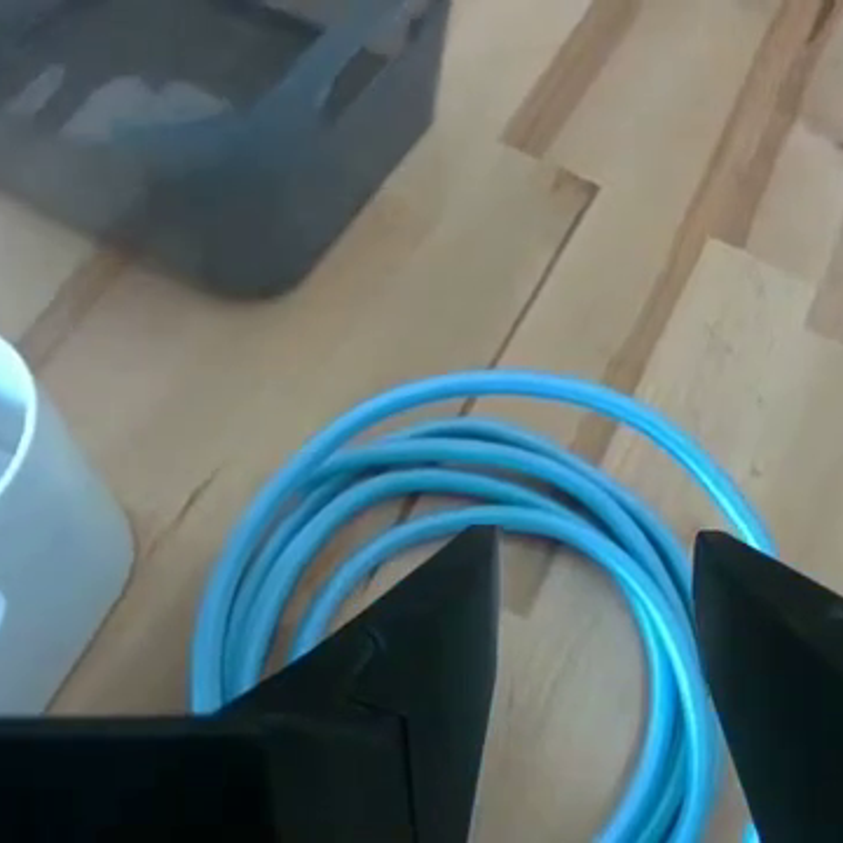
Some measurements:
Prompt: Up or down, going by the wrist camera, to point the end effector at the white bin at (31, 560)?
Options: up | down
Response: down

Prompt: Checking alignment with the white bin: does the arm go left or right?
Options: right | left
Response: left

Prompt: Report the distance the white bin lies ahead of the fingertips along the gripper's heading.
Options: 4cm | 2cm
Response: 4cm

